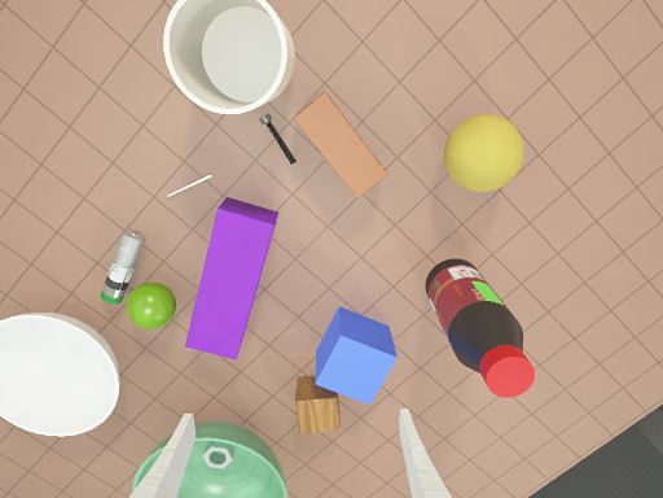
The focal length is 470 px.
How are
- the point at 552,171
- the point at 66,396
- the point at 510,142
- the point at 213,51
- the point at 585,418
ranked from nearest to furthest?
1. the point at 510,142
2. the point at 213,51
3. the point at 552,171
4. the point at 66,396
5. the point at 585,418

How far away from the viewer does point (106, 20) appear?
1.113 ft

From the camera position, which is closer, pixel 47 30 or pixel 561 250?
pixel 47 30

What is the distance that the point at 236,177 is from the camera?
0.38m

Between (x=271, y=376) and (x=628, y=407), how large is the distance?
357 millimetres

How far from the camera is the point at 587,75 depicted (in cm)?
35.7

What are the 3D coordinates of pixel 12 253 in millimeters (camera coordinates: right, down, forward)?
(-274, 4, 400)

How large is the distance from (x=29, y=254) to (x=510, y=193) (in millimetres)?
412

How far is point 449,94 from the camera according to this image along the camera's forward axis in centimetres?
36.0

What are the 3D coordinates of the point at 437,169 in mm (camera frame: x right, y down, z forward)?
(86, -65, 380)

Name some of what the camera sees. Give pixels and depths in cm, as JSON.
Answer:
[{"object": "bottle", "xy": [479, 327], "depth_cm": 31.1}, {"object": "bolt", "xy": [277, 138], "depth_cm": 36.3}, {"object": "ball", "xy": [483, 153], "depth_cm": 32.1}, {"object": "cube", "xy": [355, 355], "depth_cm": 38.1}, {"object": "block", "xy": [231, 276], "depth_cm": 37.0}, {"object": "mug", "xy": [228, 53], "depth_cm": 34.4}]

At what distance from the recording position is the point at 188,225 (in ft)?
1.29

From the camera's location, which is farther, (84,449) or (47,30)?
(84,449)

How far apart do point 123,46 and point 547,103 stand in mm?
324

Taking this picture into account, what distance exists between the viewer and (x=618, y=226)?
399 mm

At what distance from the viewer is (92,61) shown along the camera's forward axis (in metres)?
0.35

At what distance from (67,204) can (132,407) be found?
0.21m

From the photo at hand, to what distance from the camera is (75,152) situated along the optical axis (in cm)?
37.2
